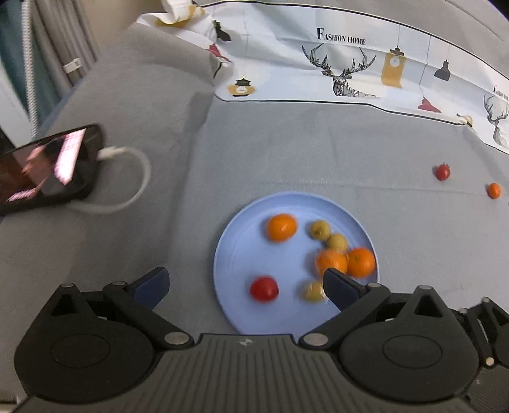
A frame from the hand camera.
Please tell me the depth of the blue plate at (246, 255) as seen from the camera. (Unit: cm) 27.3
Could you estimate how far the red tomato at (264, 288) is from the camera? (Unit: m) 0.238
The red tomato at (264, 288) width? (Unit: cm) 2.9
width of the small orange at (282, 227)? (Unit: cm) 3.7
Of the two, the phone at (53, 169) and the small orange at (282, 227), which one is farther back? small orange
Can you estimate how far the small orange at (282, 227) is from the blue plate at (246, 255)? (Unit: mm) 53
